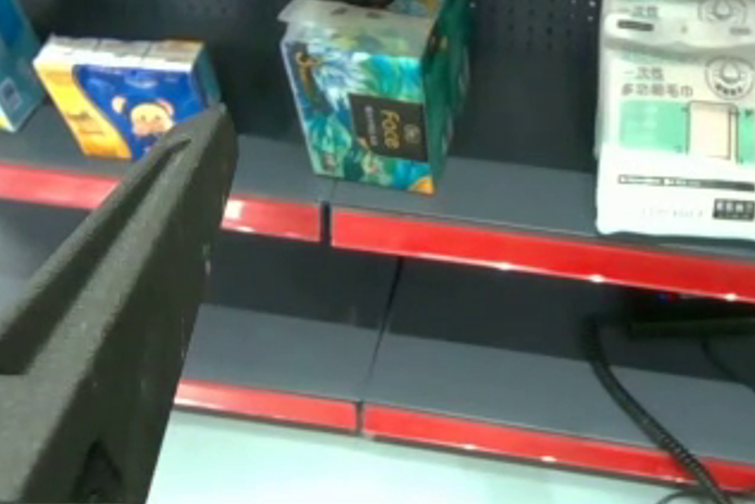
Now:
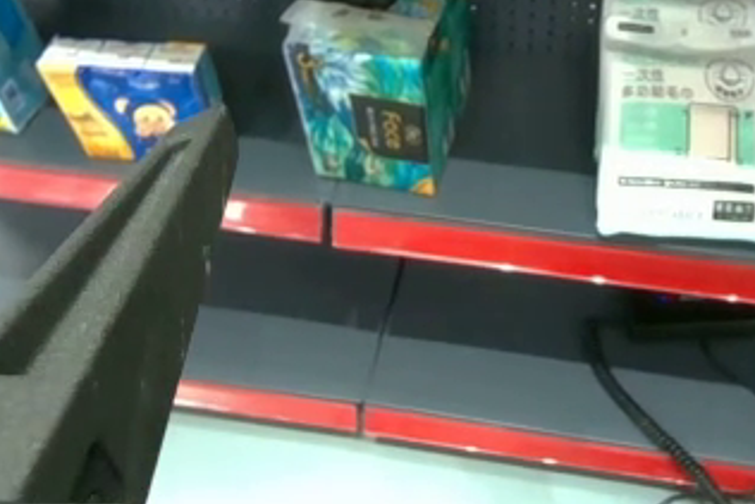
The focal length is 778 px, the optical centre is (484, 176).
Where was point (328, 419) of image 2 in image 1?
[327, 417]
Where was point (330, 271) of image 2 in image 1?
[329, 270]
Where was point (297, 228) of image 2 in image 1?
[296, 227]
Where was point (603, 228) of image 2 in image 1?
[602, 226]
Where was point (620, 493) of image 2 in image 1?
[618, 491]
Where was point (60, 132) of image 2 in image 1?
[58, 131]
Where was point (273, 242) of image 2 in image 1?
[272, 241]
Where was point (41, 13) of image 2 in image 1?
[37, 11]
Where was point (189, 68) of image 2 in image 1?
[187, 66]
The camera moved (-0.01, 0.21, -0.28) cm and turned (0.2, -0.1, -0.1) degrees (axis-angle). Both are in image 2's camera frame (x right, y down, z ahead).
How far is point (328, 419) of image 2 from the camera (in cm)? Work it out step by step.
In image 1: (327, 417)
Lens distortion: small
Corrected for the turn = (327, 417) rotated by (-0.2, 0.1, 0.1) degrees = (328, 420)
Shift in y = 420 − 419 = 1 px, too small to triangulate
Depth by eye ≈ 106.2 cm
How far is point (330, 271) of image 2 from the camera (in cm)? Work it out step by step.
In image 1: (329, 270)
Lens distortion: small
Corrected for the turn = (329, 270) rotated by (-0.2, 0.1, 0.1) degrees = (330, 272)
Shift in y = 272 − 271 = 1 px, too small to triangulate
Depth by eye ≈ 118.0 cm
